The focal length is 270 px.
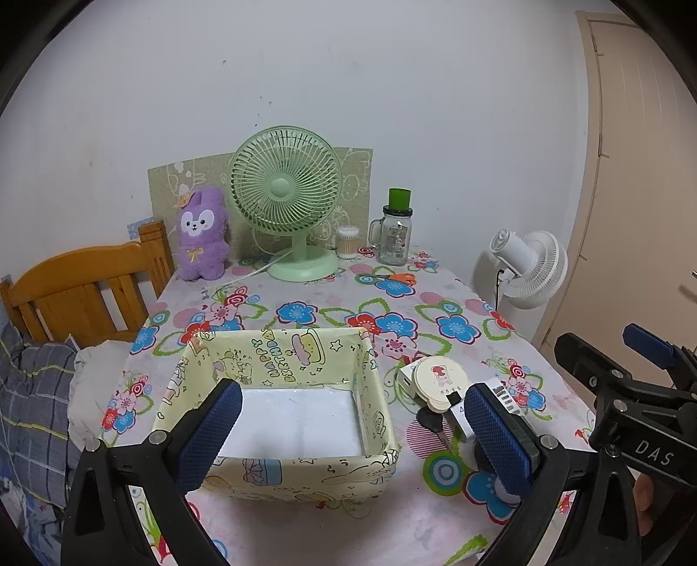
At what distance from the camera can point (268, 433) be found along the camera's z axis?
0.262 m

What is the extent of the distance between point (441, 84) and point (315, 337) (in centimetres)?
76.3

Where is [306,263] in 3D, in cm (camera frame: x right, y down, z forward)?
(-10.1, -9.3, 59.9)

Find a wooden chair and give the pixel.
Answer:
(82, 287)

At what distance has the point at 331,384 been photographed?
309 millimetres

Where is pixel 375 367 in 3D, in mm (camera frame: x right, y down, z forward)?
(22, 57, 234)

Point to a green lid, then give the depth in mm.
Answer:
(399, 200), 576 mm

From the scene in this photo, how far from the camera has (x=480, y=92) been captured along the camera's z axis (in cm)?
56.0

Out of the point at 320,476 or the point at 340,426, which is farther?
the point at 340,426

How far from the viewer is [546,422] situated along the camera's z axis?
26.5 centimetres

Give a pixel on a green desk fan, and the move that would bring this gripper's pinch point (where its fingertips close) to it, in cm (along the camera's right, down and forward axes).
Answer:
[285,196], offset (-11.3, -22.3, 29.9)

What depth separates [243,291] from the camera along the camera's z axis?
20.74 inches

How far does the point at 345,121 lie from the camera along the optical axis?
0.558 m

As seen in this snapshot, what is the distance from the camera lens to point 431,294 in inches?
21.48

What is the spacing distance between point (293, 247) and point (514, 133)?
32.80 inches

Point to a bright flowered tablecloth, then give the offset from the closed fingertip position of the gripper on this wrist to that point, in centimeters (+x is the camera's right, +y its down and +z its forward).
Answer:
(304,314), offset (-8.2, -1.7, 33.9)

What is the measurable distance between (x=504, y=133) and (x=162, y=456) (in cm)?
102.8

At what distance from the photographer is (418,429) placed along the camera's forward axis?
0.281 m

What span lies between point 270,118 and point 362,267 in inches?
17.28

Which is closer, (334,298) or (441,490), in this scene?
(441,490)

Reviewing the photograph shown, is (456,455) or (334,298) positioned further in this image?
(334,298)

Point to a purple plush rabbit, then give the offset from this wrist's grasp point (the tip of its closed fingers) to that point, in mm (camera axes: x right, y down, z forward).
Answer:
(204, 240), offset (-330, -179, 397)
